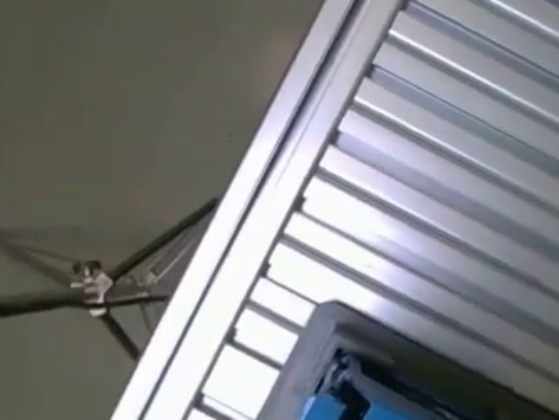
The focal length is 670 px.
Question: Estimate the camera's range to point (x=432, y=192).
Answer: Its depth is about 0.36 meters.

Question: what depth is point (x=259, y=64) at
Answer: About 1.24 meters from the camera.

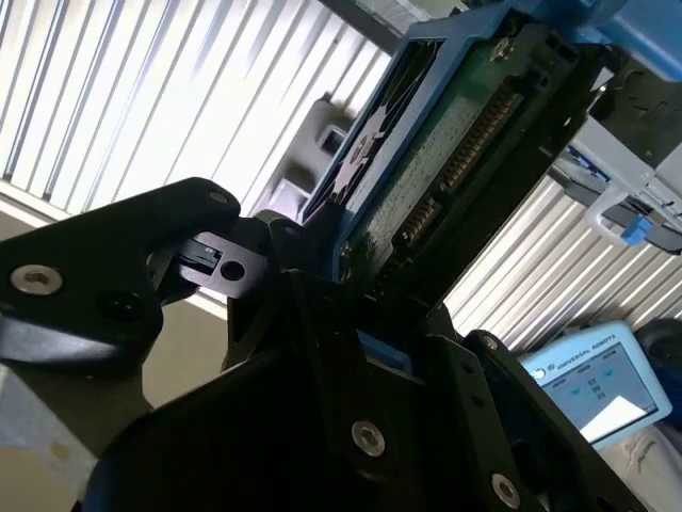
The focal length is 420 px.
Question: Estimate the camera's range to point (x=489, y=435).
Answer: Its depth is about 0.08 meters.

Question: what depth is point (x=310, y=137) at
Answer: About 0.44 meters from the camera.

